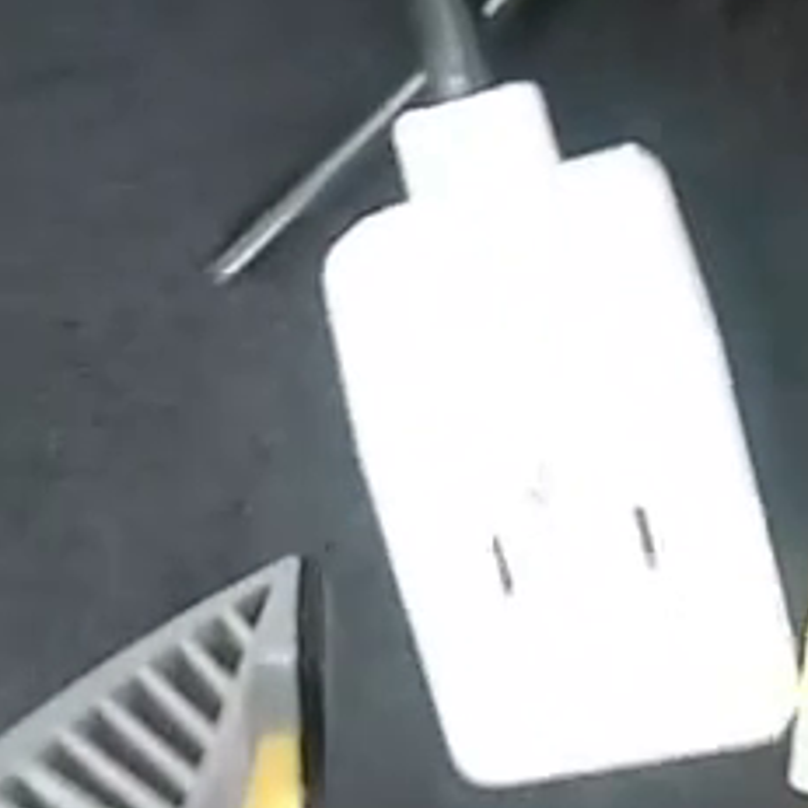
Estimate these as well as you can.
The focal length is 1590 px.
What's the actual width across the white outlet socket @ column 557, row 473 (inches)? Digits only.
1.1
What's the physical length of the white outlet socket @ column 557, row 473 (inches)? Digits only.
2.1
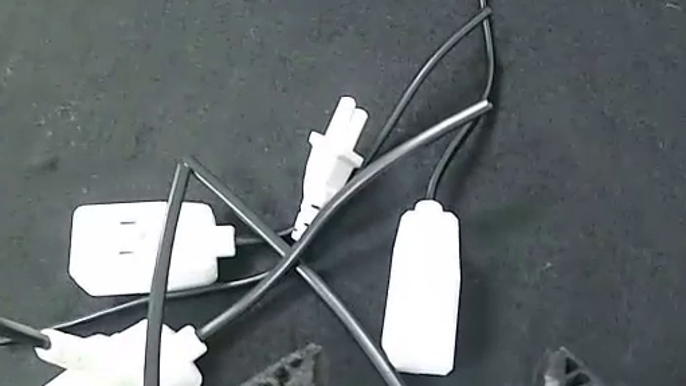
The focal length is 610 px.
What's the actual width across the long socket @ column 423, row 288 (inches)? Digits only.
0.9
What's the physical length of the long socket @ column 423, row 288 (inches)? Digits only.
2.2
